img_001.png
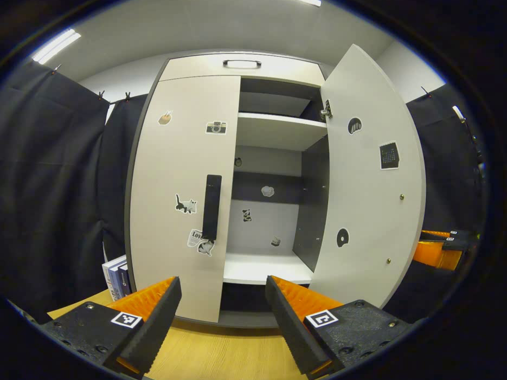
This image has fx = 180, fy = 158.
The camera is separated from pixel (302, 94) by 459 mm.
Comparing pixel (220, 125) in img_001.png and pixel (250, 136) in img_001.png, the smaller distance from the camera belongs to pixel (220, 125) in img_001.png.
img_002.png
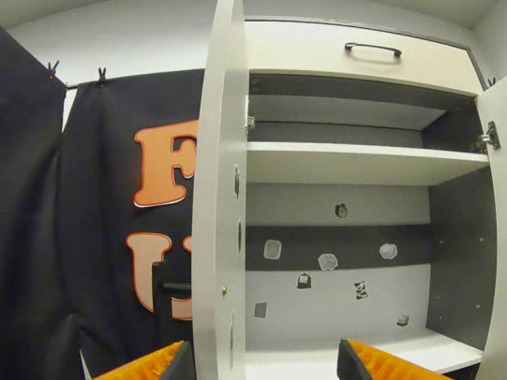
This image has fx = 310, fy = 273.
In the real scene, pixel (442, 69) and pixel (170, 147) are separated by 344 mm, point to point.
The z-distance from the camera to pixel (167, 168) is 396 mm.
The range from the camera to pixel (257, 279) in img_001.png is 388 mm.
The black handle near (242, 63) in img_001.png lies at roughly 391 mm from the camera.
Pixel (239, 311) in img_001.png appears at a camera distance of 442 mm.
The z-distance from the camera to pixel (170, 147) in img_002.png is 400 mm.
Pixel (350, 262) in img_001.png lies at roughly 262 mm from the camera.
